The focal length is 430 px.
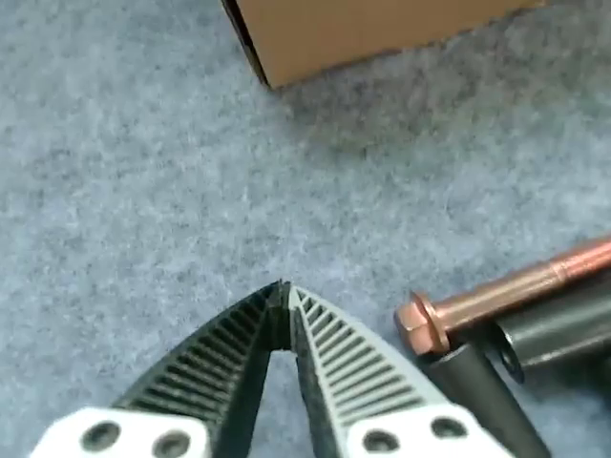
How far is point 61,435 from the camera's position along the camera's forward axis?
0.231 ft

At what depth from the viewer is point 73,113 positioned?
166mm

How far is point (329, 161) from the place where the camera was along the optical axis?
15.0cm

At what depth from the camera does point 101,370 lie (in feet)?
0.47

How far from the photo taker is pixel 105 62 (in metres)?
0.17

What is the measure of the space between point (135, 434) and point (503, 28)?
163mm

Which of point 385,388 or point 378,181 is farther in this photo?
point 378,181

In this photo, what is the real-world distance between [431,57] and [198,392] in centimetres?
13.2

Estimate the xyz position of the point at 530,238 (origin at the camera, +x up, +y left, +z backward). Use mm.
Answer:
(-4, -72, -135)

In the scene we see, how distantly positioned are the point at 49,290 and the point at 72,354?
2.4 cm

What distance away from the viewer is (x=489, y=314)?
0.405ft

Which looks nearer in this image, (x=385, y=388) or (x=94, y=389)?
(x=385, y=388)

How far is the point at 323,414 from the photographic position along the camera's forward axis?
88 mm

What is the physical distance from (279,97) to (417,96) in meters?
0.05

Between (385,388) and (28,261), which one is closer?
(385,388)

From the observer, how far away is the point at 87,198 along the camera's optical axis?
0.16 meters

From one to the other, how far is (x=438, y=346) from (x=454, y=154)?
64 millimetres

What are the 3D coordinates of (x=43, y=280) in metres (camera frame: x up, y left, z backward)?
(-0.020, 0.089, -0.152)

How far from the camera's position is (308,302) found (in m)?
0.12

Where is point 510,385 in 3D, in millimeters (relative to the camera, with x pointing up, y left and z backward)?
(-47, -62, -127)

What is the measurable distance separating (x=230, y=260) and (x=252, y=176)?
30 millimetres
